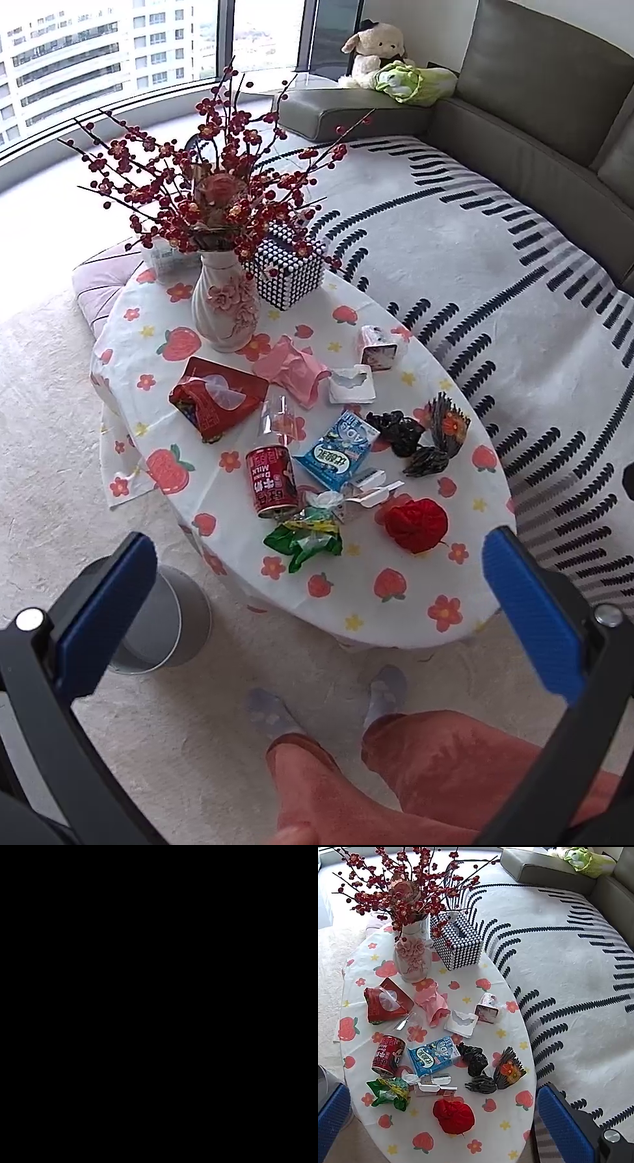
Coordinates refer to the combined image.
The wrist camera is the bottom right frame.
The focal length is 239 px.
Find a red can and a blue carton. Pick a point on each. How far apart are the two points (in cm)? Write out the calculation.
Red can: pixel (388, 1055), depth ≈ 55.2 cm
Blue carton: pixel (433, 1055), depth ≈ 58.2 cm
Difference across the image ≈ 10.7 cm
Depth difference = 58.2 − 55.2 = 3.0 cm
Total distance = √(difference across the image² + depth difference²) = √(10.7² + 3.0²) = 11.1 cm
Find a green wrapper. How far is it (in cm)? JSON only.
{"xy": [388, 1092], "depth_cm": 51.4}
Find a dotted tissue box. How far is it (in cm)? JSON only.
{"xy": [456, 944], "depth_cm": 69.1}
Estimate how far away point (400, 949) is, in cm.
61.5
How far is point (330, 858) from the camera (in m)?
2.085
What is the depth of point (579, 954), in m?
0.809
